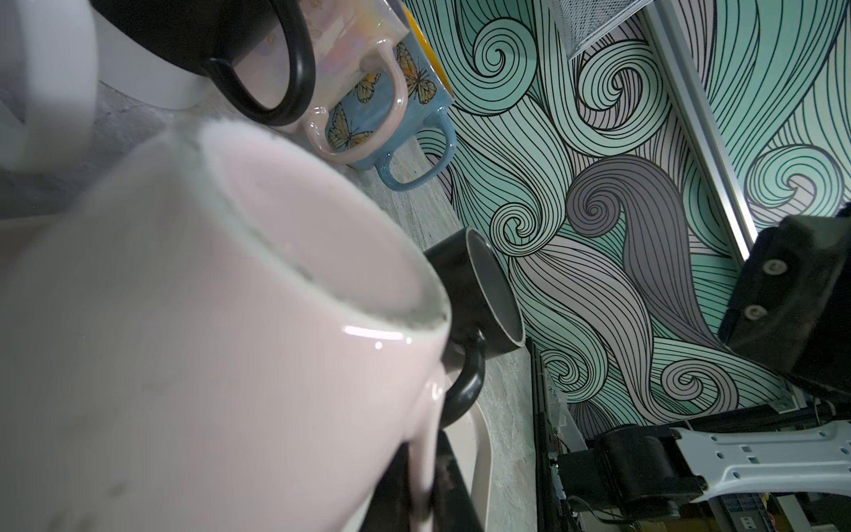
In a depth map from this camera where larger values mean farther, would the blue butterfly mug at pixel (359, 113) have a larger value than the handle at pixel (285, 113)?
yes
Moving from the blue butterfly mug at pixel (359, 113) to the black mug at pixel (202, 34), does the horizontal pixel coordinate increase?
no
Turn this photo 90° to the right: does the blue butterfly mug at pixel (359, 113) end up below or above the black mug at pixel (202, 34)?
below
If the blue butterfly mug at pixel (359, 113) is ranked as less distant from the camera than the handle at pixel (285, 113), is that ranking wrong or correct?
wrong
